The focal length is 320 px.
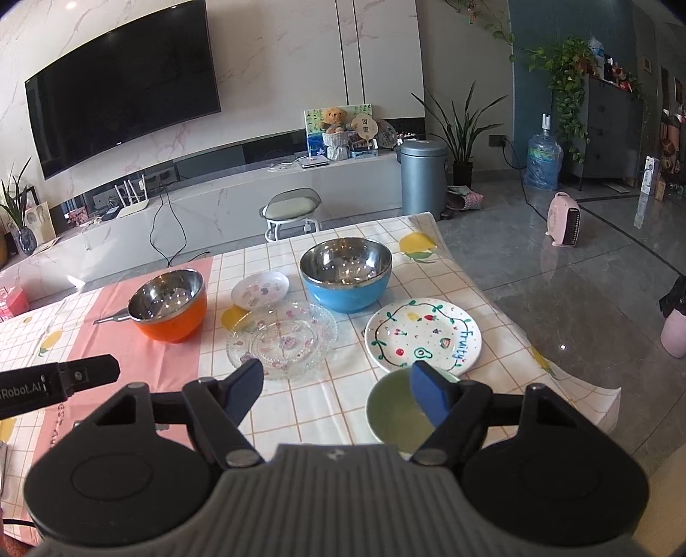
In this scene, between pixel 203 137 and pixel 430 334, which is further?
pixel 203 137

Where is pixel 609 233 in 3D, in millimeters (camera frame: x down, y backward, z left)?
(-320, -1337, -1564)

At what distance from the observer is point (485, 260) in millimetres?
1235

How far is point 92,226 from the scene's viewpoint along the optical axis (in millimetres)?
1397

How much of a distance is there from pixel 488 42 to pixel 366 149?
3.967 feet

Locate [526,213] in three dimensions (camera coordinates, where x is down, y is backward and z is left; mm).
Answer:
(-435, -1583, -1087)

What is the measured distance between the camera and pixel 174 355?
407mm

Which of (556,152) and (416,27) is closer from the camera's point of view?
(416,27)

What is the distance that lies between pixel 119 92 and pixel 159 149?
0.429 m

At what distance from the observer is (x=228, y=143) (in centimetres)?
156.6

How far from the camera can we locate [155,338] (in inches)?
15.55

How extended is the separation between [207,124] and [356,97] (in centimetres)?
83.9

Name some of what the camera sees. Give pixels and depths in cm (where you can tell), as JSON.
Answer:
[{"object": "white painted plate", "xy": [422, 334], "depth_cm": 39.0}, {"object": "small white saucer", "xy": [260, 289], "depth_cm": 51.3}, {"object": "blue steel-lined bowl", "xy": [345, 274], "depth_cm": 46.7}, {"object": "pale green bowl", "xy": [392, 407], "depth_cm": 28.6}, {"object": "orange steel-lined bowl", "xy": [168, 304]}, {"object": "clear glass plate", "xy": [282, 338]}]

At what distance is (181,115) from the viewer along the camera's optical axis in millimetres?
1323

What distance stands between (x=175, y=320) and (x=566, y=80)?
267.4cm

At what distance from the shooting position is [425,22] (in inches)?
53.76

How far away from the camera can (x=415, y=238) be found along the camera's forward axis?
1.969ft

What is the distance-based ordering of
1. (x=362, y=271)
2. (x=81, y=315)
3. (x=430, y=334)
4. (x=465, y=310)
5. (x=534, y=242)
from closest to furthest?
(x=430, y=334) < (x=465, y=310) < (x=362, y=271) < (x=81, y=315) < (x=534, y=242)
